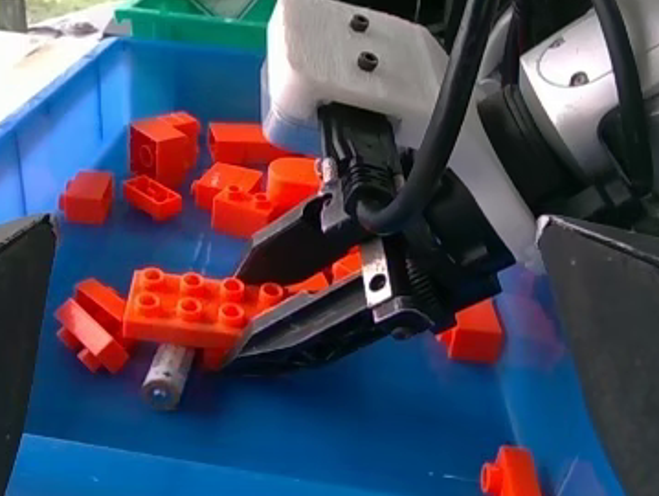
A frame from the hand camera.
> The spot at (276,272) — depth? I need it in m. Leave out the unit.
0.263
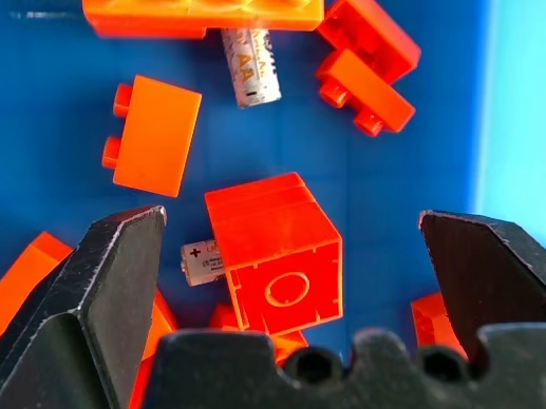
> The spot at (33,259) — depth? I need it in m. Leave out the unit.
0.113
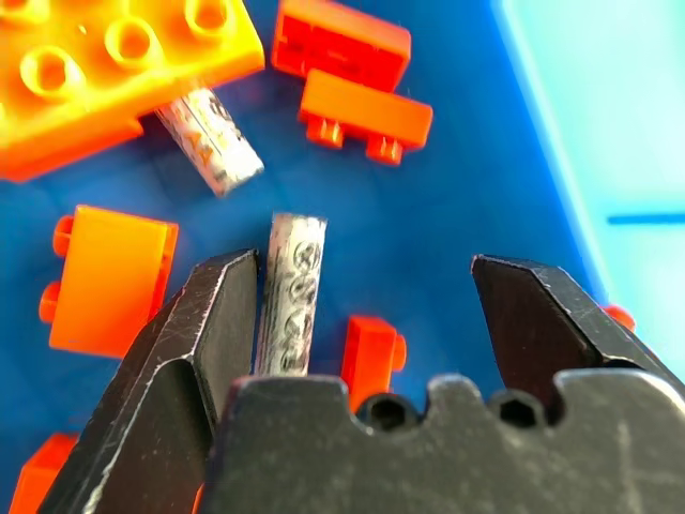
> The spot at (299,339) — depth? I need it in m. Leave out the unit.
0.102
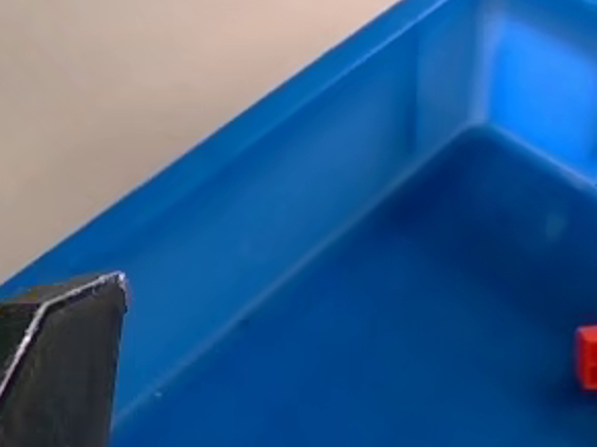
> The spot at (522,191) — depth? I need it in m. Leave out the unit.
0.266
